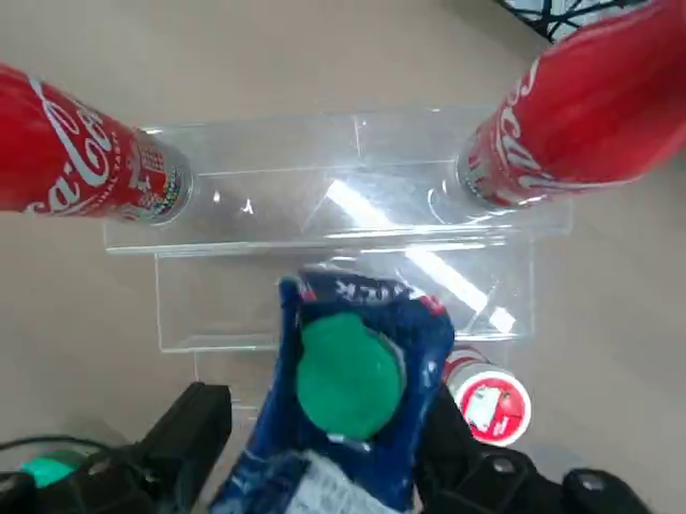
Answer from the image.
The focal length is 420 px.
- camera-to-point (41,47) distance: 0.410 metres
- farther from lens, point (615,175) or point (667,352): point (667,352)
- camera-to-point (505,267) distance: 0.394 metres
- true distance point (667,352) to point (654,84): 0.394 metres
- true distance point (458,213) to point (505,267): 0.171 metres
- spatial distance point (41,47) to point (578,392): 0.628 metres
